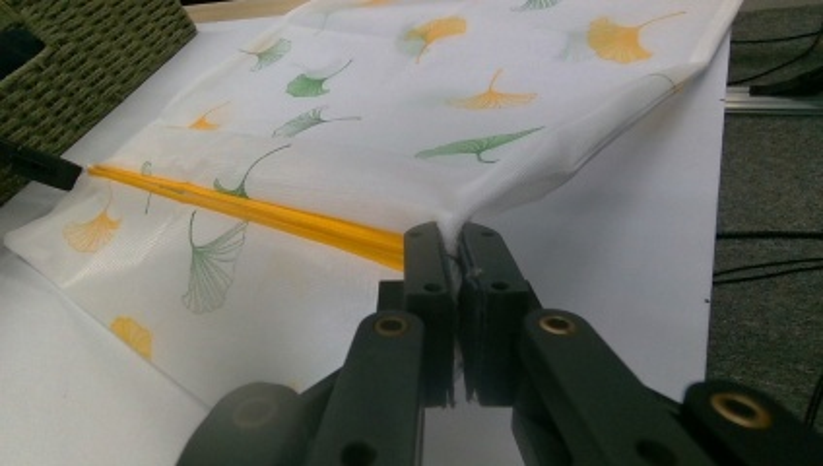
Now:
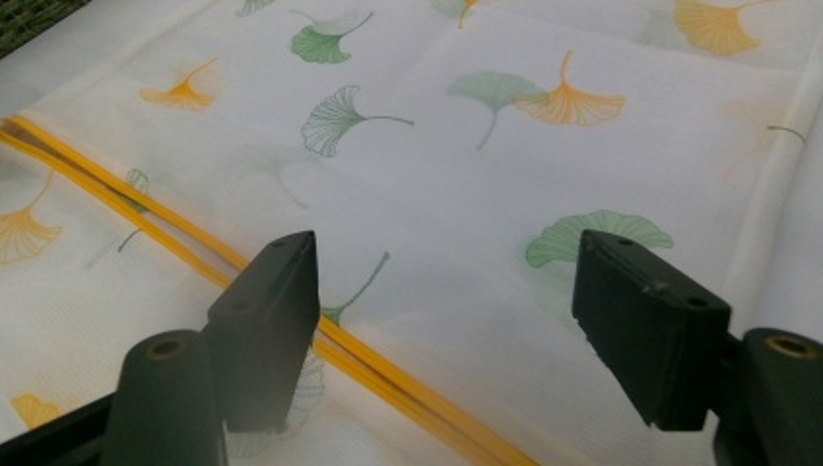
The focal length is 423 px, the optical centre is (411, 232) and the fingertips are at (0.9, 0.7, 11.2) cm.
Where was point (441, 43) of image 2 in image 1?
[400, 75]
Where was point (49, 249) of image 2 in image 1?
[117, 233]
